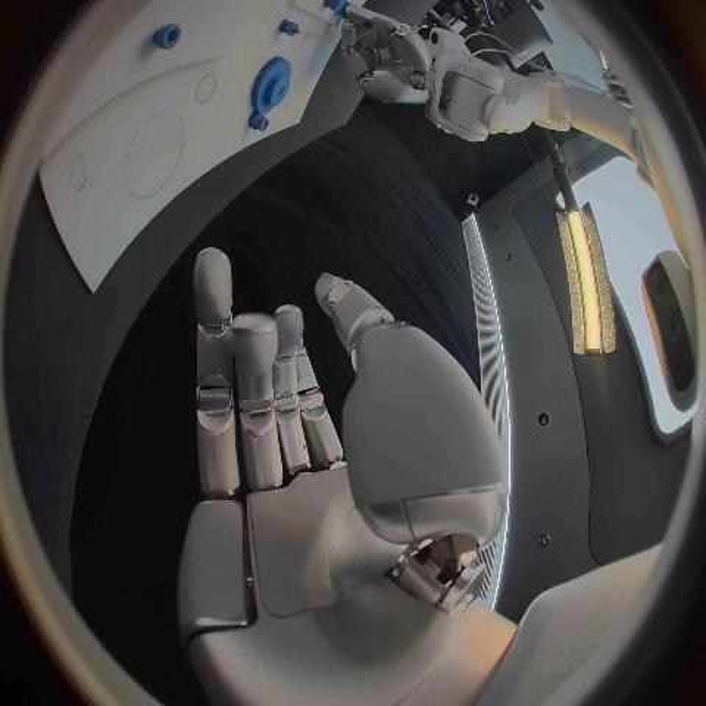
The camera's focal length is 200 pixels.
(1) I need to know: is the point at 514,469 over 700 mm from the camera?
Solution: yep
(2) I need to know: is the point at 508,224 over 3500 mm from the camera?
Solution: nope
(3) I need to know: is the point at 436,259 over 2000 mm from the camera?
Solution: nope
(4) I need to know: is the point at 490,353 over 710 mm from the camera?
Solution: yep
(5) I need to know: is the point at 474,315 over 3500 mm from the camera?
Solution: nope
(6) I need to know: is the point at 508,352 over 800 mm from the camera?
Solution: yep
